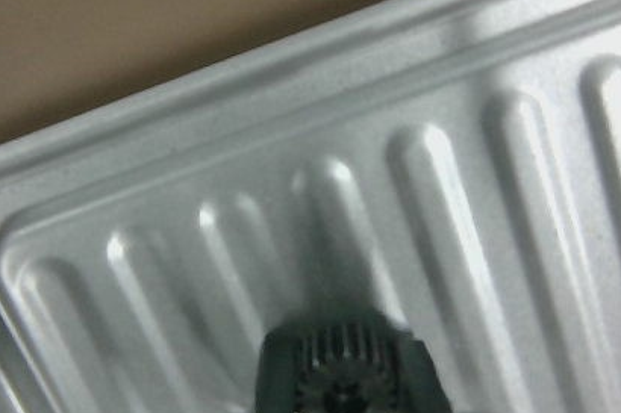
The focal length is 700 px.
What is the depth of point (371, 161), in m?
0.14
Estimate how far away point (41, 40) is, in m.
0.13
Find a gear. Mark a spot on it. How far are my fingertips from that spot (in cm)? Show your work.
Where the fingertips would meet: pixel (344, 389), depth ≈ 16.0 cm
Gear: pixel (346, 359), depth ≈ 13.7 cm
Forward = object depth − fingertip depth = 13.7 − 16.0 = -2.3 cm
Right of the fingertips ≈ -0.1 cm
Down from the fingertips ≈ -1.5 cm
Total distance = √(forward² + right² + down²) = √((-2.3)² + (-0.1)² + (-1.5)²) = 2.7 cm
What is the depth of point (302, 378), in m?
0.14
